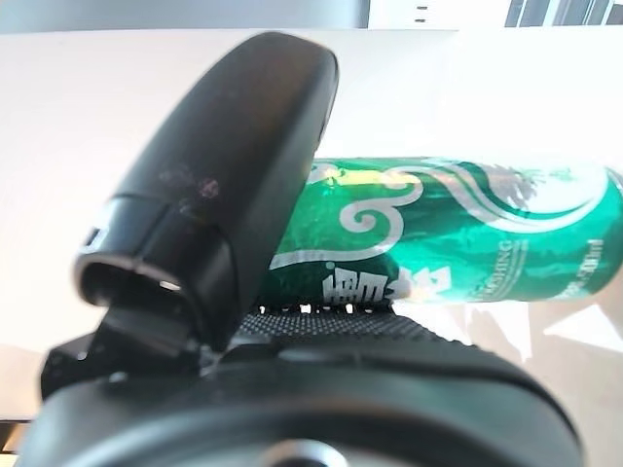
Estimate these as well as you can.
the surface at (318, 252) depth	93 mm
the surface at (539, 96) depth	161 mm
the surface at (241, 88) depth	67 mm
the surface at (310, 242) depth	93 mm
the surface at (490, 94) depth	199 mm
the surface at (578, 142) depth	138 mm
the surface at (126, 196) z-depth	51 mm
